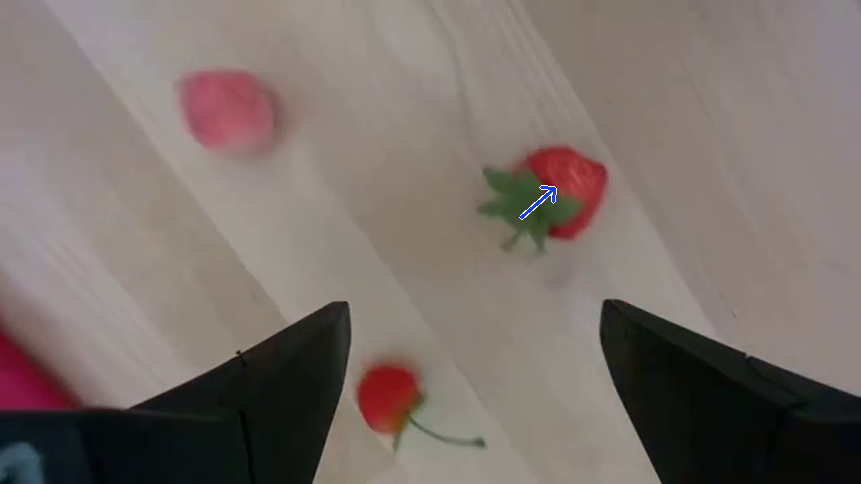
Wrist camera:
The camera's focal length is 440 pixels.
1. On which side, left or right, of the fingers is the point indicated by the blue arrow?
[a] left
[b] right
b
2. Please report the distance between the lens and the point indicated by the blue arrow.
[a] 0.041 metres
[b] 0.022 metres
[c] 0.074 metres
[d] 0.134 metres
d
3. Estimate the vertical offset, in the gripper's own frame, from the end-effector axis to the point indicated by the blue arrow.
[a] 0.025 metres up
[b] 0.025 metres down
a
